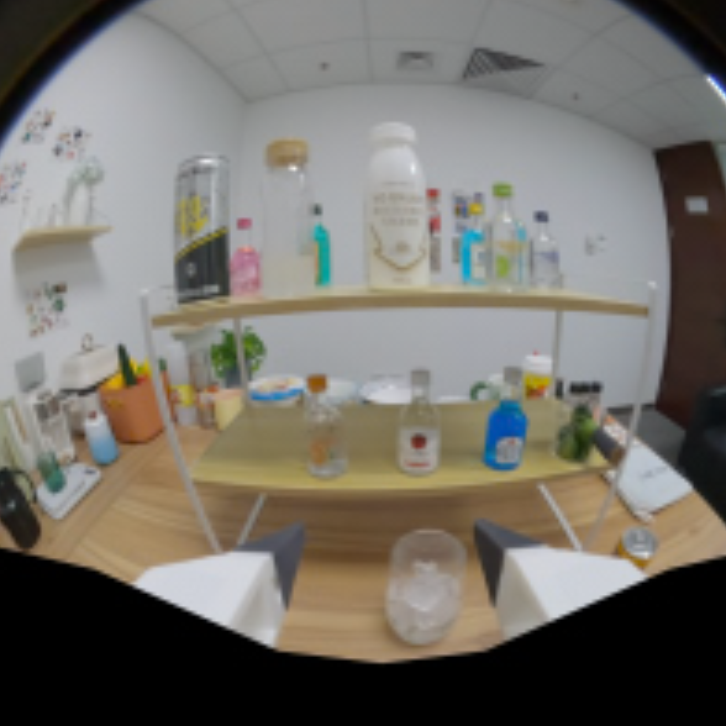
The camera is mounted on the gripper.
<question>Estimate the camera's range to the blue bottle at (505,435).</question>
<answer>about 27.2 cm</answer>
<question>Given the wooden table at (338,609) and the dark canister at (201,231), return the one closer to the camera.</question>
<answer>the dark canister</answer>
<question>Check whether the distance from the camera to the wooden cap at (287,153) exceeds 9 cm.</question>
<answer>yes</answer>
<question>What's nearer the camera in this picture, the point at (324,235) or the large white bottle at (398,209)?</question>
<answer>the large white bottle at (398,209)</answer>
